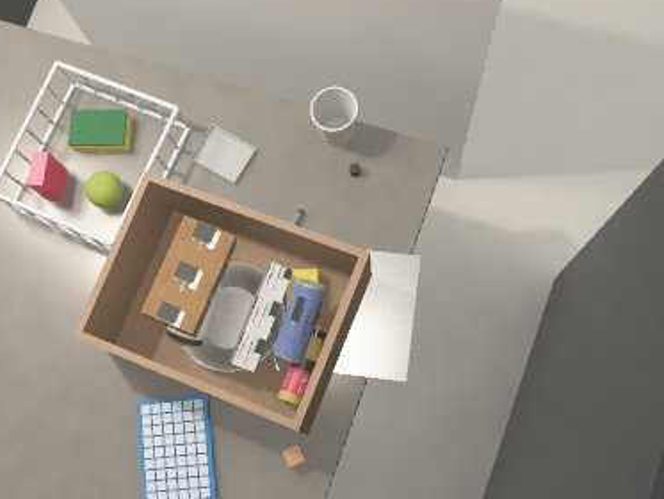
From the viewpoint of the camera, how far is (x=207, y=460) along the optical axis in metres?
1.40

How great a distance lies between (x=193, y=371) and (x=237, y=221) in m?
0.28

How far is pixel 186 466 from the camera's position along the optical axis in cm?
139.8

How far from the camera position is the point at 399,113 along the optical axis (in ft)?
6.34

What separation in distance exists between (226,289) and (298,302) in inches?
7.30

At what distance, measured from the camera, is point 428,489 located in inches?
79.84

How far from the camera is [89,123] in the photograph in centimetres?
154.7

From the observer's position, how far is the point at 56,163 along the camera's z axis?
1.51 metres

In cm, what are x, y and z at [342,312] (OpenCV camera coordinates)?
(1.5, 9.9, 129.2)

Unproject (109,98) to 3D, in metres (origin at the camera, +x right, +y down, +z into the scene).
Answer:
(-0.433, -0.292, 1.587)

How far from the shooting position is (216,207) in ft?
4.49

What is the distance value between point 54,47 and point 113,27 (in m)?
0.39

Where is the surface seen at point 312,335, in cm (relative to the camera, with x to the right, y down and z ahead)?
(-3.5, 14.9, 141.9)

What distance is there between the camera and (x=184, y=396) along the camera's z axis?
1429mm

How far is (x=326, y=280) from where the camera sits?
4.847 feet
